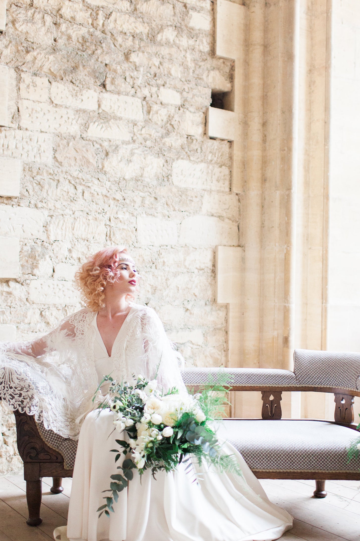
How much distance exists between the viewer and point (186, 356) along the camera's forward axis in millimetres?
4541

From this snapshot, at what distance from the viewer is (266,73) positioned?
4.70 m

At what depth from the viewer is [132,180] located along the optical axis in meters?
4.29

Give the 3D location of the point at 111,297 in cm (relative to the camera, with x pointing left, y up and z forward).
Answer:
(36, -14, 331)

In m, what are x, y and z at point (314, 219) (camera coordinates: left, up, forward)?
(-1.01, 0.39, 4.67)

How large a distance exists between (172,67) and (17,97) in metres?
1.18

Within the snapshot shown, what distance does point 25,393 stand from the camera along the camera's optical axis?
2.89 m

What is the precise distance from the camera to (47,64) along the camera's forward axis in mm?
3974

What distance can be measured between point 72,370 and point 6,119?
164cm

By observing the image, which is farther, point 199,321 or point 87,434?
point 199,321

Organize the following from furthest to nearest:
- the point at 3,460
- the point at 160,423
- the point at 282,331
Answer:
1. the point at 282,331
2. the point at 3,460
3. the point at 160,423

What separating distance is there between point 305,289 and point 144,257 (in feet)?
4.13

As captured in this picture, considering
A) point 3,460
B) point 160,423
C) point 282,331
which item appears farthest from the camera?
point 282,331

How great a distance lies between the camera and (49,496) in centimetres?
349

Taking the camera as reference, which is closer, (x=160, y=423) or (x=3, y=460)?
(x=160, y=423)

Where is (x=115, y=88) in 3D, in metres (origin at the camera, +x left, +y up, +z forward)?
(0.44, 1.23, 4.22)

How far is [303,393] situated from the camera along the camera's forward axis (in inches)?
185

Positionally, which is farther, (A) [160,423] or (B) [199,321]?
(B) [199,321]

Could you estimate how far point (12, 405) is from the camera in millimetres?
2879

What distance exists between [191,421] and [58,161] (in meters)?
2.07

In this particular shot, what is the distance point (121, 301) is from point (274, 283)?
1.63 m

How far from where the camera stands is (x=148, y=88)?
4.35 meters

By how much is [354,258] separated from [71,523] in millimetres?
3039
